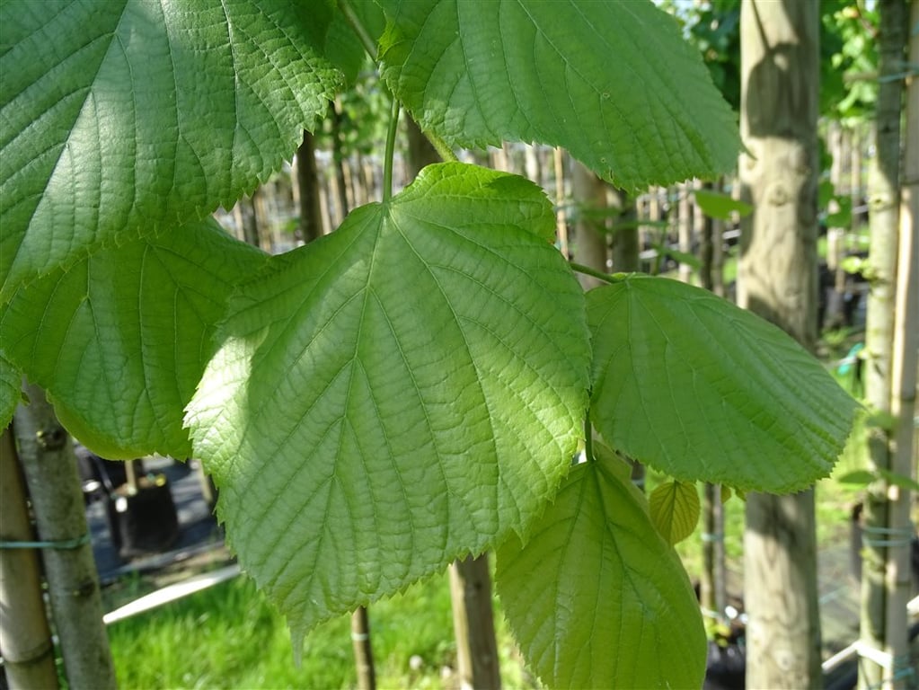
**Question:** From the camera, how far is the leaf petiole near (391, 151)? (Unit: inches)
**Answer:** Roughly 14.0 in from the viewpoint.

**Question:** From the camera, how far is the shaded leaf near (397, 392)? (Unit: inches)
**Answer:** Roughly 13.4 in from the viewpoint.

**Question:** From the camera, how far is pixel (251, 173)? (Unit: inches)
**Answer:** Roughly 13.0 in from the viewpoint.

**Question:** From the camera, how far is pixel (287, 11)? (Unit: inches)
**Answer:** Roughly 13.5 in from the viewpoint.

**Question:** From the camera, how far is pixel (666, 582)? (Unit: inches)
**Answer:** Roughly 14.7 in from the viewpoint.

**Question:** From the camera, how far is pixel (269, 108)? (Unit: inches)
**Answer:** Roughly 13.2 in from the viewpoint.

